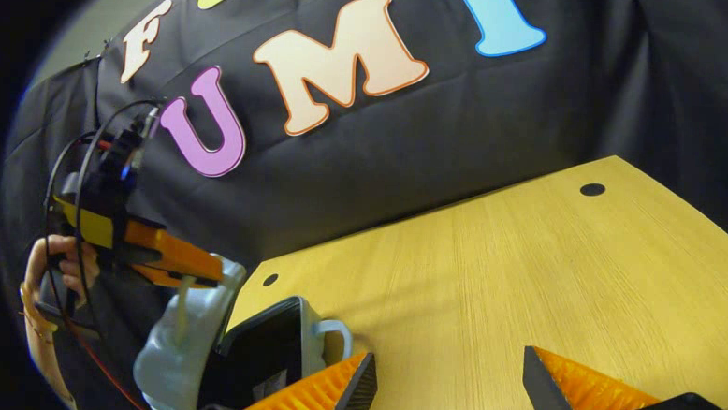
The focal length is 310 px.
Input: Give an estimate of the distance between the spot at pixel <447, 226> and the case near <257, 355>. Roughly is fine.
Output: 52 cm
Input: Find the depth of the spot at pixel <615, 330>. Roughly is fine.
Output: 24 cm
Input: What's the camera's distance to the case near <257, 355>? Roughly is fine.
Output: 47 cm
Input: Can you measure the spot at pixel <275, 265> to the spot at pixel <661, 388>? Roughly is fine.
Output: 96 cm
Input: Camera-to-spot at pixel <451, 115> range? Roughly is fine.
Output: 66 cm
Input: Compute the depth of the spot at pixel <447, 226> in camera coordinates. Roughly is fine.
Output: 67 cm
